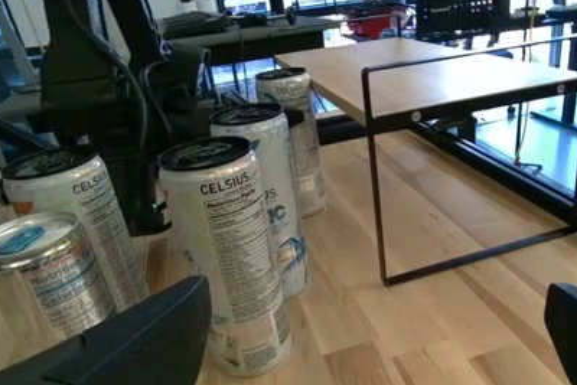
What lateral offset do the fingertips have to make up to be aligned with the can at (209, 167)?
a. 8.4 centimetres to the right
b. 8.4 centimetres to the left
b
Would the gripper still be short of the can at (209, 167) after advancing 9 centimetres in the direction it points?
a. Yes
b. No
a
